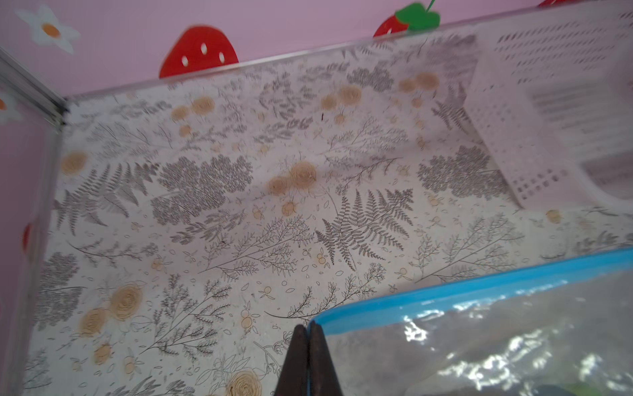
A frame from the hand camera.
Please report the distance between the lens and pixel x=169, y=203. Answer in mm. About 325 millimetres.
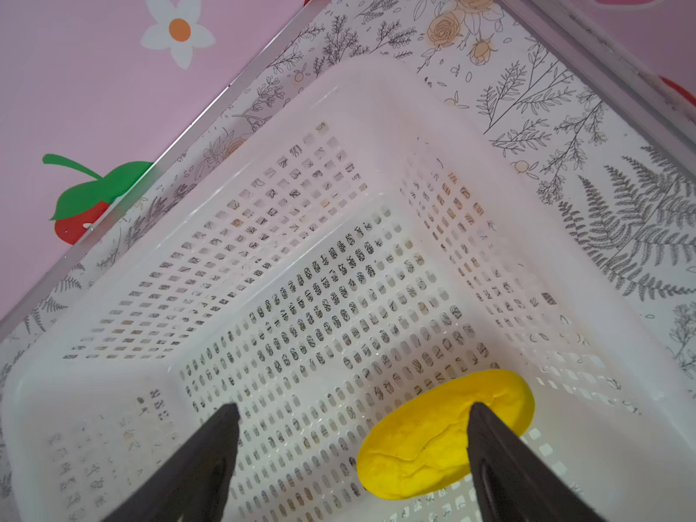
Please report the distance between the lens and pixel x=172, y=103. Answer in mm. About 315 millimetres.
